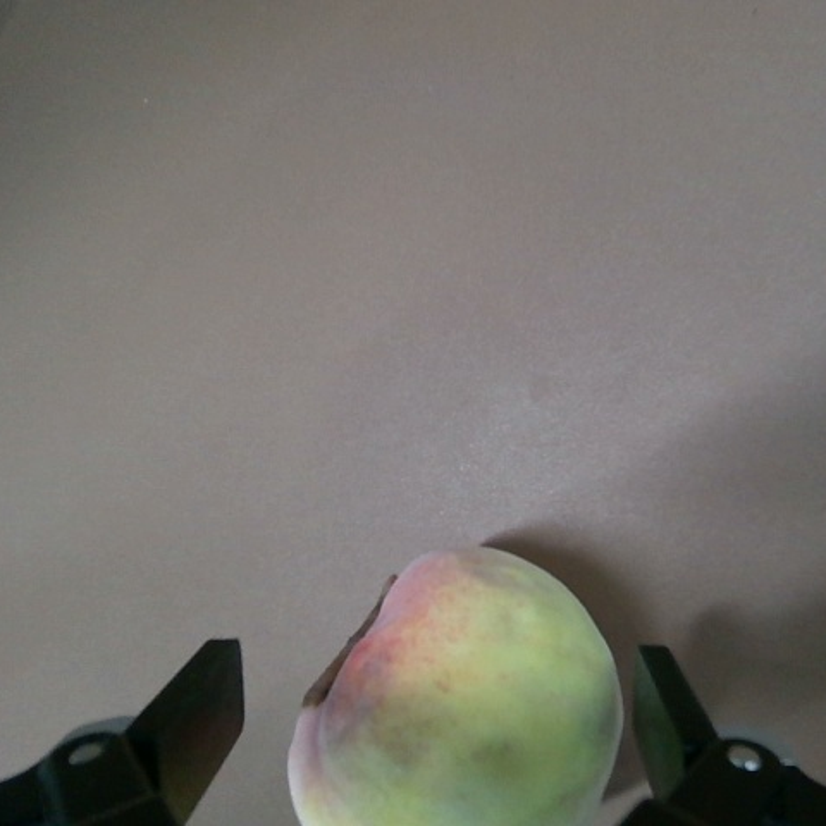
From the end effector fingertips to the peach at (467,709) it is 1.2in.
